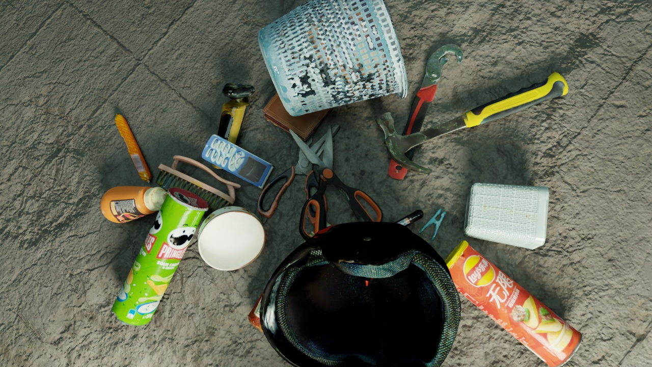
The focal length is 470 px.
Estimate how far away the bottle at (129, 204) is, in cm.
82.8
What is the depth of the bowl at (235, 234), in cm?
80.4
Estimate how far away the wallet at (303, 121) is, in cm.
85.7
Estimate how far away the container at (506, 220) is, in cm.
74.3
